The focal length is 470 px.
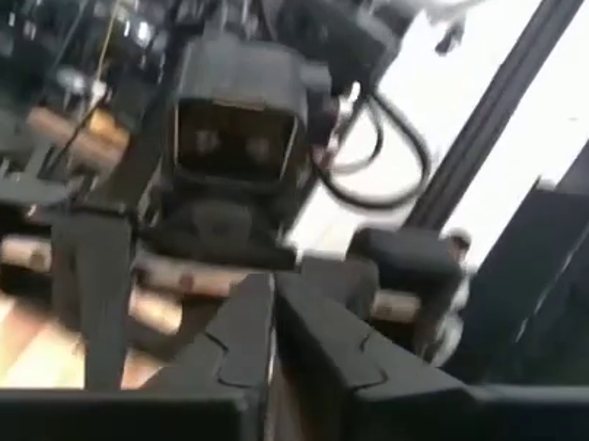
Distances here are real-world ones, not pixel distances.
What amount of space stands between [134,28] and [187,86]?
419.8 centimetres

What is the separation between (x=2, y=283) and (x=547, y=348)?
8.436ft

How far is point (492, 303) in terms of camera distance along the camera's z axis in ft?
8.969

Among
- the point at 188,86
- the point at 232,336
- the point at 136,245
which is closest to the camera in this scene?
the point at 232,336

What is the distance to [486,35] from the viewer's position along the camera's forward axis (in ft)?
12.063

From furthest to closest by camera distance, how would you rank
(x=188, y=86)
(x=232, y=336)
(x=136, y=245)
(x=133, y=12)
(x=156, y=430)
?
(x=133, y=12)
(x=136, y=245)
(x=188, y=86)
(x=232, y=336)
(x=156, y=430)

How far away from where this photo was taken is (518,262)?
274.4cm

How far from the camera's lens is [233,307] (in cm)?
8.4

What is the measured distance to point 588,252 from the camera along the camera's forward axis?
2448 millimetres

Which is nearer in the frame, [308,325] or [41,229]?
[308,325]

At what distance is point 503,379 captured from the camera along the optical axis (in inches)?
96.23

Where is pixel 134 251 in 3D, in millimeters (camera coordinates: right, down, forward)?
(-64, 12, 182)

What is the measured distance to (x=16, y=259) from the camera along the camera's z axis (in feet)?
0.580

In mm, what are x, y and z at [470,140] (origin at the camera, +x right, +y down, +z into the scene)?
(215, -100, 616)

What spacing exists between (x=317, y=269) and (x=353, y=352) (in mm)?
105

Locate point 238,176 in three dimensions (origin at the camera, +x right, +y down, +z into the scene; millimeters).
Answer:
(-23, -18, 193)

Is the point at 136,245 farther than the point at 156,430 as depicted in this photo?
Yes

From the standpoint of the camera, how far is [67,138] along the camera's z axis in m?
1.762

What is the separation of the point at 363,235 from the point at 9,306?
0.518 meters

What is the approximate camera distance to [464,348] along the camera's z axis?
8.984 ft

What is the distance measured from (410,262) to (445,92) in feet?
12.802

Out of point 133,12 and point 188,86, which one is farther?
point 133,12

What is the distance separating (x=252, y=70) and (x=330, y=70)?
0.071 metres
